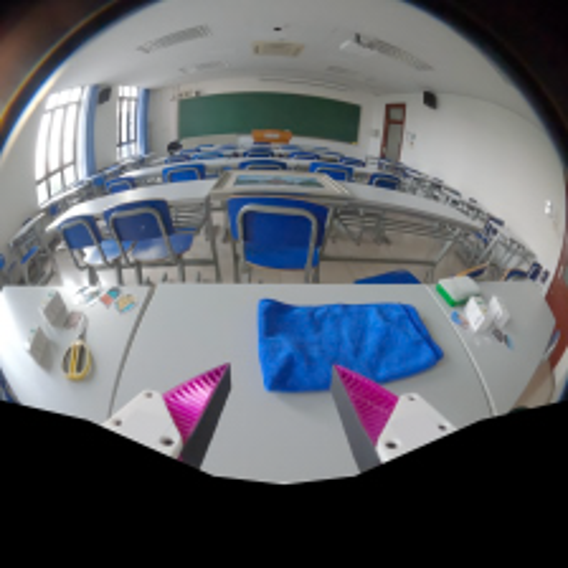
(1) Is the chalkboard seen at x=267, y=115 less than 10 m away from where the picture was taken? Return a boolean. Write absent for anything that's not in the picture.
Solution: true
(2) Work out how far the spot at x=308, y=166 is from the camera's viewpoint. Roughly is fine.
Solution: 1.7 m
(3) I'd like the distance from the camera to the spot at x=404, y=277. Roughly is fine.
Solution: 1.1 m
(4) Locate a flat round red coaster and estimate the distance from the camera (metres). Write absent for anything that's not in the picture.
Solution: absent
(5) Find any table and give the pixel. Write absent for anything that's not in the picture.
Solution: x=153, y=343
